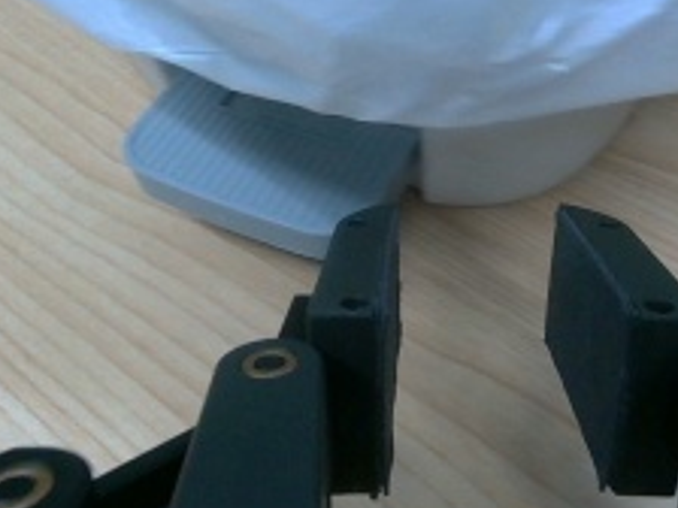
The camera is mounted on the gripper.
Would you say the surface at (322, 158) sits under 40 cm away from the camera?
Yes.
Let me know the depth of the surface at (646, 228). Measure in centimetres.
17.2
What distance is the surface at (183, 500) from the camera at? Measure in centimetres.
5.5
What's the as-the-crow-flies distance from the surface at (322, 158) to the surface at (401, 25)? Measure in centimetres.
7.8
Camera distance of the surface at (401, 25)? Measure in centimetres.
8.4
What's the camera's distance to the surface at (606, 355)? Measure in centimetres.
7.8
